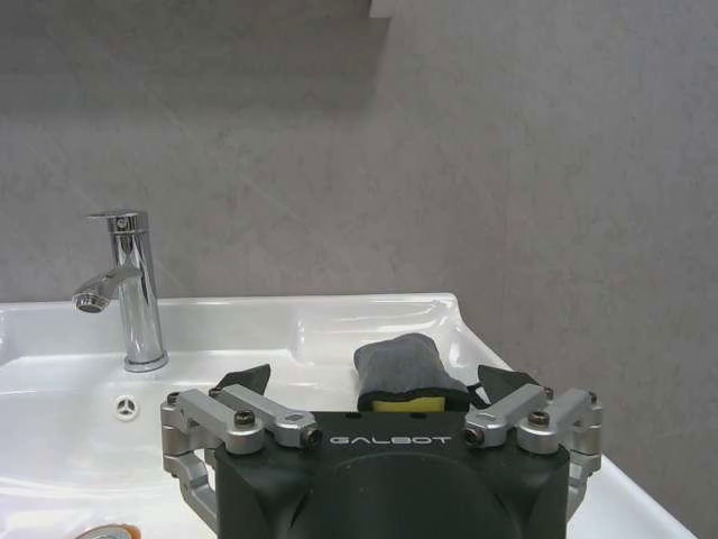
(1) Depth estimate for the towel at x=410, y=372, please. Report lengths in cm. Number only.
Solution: 39.9
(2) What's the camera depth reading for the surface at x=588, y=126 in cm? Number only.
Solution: 59.3
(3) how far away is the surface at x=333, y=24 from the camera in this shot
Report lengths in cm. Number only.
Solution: 54.8
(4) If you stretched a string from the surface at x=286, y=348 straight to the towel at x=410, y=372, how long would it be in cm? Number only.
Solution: 22.6
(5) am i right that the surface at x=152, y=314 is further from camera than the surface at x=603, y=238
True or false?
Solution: false
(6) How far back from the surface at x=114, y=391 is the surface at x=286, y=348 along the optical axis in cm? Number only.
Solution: 9.2
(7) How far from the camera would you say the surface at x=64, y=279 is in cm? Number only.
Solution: 57.9
